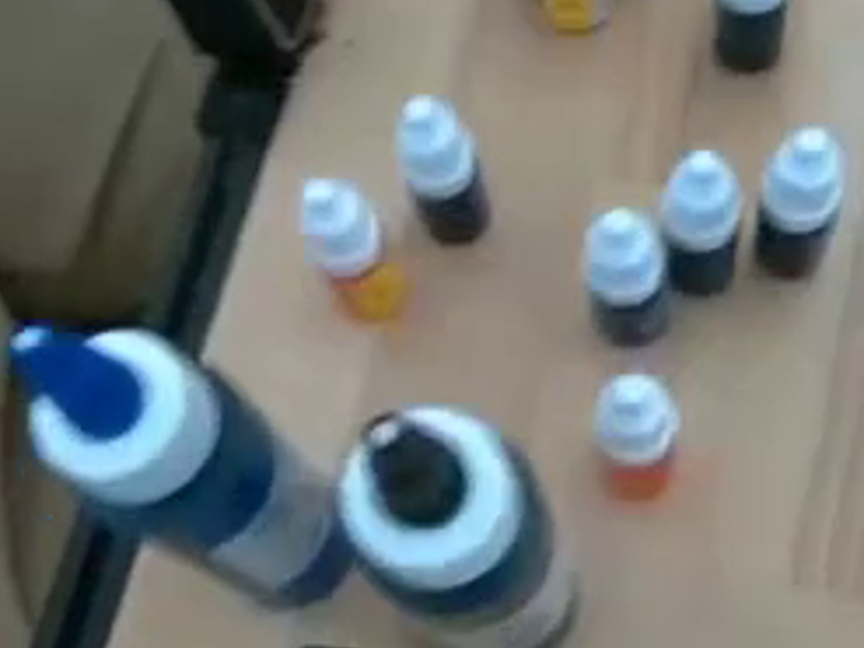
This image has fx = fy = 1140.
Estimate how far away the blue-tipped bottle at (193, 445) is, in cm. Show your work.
Real size ≈ 3.2 cm
Endpoints: (116, 523), (242, 396)
Size in the image = √((242 - 116)² + (523 - 396)²) = 179 px
Depth = focal length × real size / size in the image = 1140 × 3.2 / 179 = 20.4 cm
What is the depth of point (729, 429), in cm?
27.8
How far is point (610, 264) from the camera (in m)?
0.25
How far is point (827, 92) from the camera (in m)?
0.30
